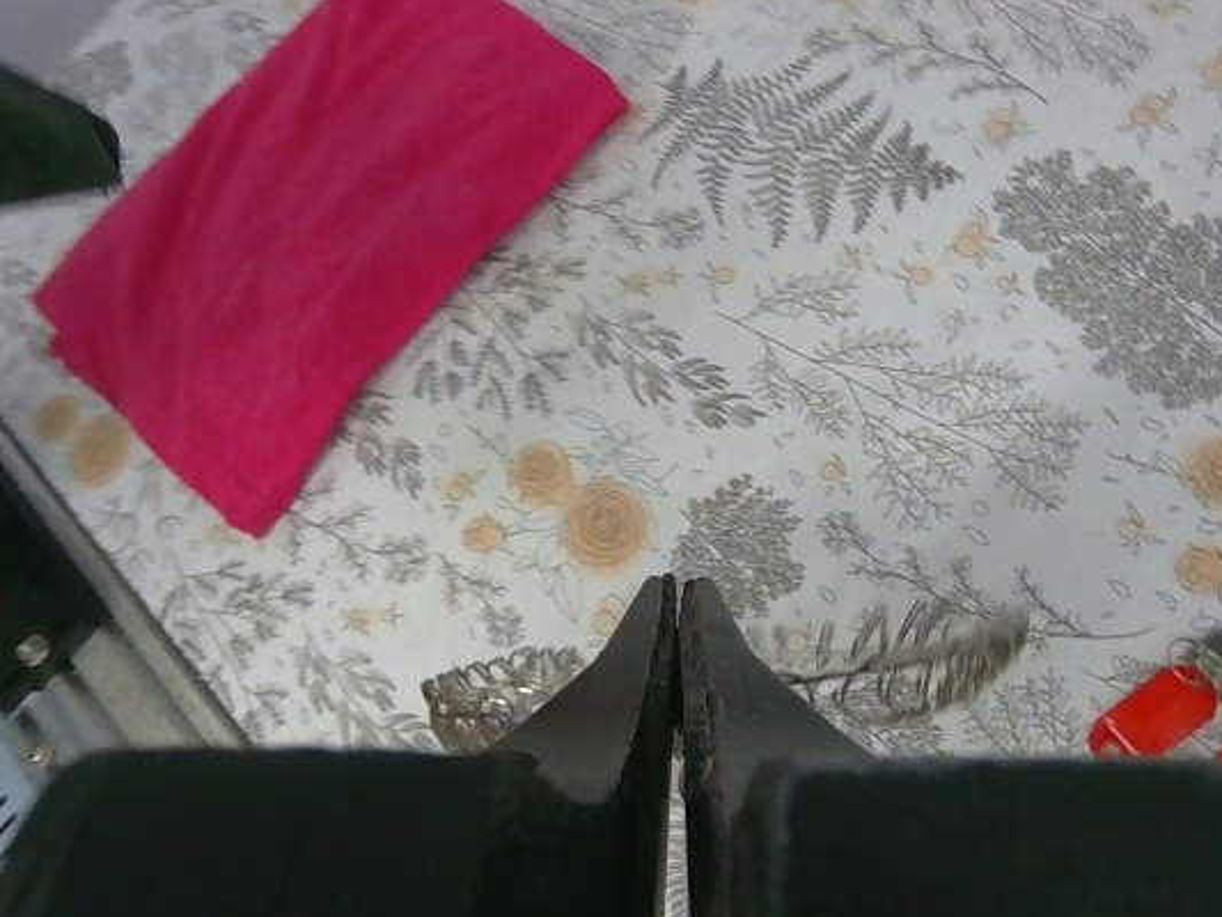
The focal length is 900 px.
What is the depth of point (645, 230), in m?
0.433
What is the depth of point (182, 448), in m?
0.440
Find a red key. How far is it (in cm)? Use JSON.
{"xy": [1175, 702], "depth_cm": 31.8}
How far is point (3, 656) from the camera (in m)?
0.439
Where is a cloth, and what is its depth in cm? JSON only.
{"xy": [232, 301], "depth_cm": 45.7}
